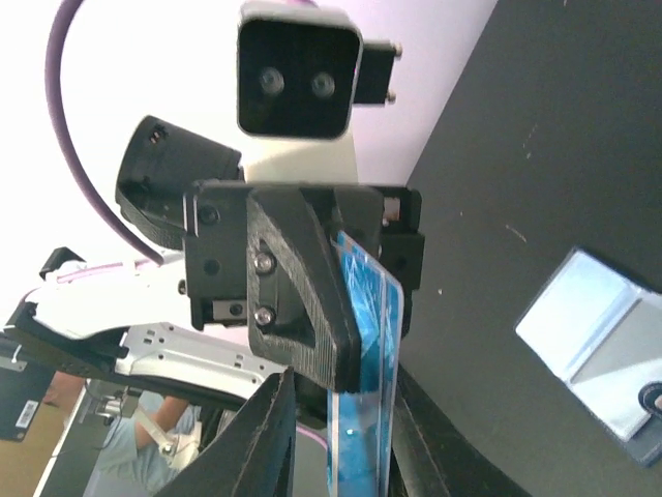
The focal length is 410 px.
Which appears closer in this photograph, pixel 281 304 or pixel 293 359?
pixel 293 359

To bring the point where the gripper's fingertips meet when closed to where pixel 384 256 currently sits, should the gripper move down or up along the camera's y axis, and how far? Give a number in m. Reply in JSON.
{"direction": "up", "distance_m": 0.030}

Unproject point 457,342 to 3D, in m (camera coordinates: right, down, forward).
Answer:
(0.153, 0.108, 0.473)

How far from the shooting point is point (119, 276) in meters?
0.334

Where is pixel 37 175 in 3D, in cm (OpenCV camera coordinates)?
(-50.2, -12.9, 69.5)

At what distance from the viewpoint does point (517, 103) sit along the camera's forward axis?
0.536m

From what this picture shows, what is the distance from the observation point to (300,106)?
0.148m

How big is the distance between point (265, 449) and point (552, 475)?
0.347 m

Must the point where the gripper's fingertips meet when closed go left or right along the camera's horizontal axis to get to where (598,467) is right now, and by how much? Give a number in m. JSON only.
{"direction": "right", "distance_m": 0.196}

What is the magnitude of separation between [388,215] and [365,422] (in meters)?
0.106

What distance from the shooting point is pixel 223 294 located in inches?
6.79

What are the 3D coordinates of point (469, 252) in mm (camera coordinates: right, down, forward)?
(182, 3, 517)

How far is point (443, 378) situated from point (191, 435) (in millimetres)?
1168

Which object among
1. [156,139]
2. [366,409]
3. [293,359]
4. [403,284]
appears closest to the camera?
[366,409]

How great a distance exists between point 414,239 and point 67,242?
30.13 inches

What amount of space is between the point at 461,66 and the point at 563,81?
336 mm

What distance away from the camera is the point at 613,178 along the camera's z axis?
1.205 feet

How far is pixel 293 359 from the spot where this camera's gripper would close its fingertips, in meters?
0.034

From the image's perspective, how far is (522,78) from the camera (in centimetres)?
54.7

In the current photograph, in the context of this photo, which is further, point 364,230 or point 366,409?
point 364,230

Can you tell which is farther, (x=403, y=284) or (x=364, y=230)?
(x=403, y=284)

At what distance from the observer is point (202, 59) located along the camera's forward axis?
674mm

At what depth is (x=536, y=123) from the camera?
490 mm

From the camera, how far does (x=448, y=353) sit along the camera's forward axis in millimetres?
481

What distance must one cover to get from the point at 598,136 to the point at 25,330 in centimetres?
57.6

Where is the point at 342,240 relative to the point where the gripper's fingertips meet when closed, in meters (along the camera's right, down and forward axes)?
(0.002, -0.036, 0.020)

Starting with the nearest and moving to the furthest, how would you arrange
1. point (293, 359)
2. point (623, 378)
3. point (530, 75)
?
point (293, 359) < point (623, 378) < point (530, 75)
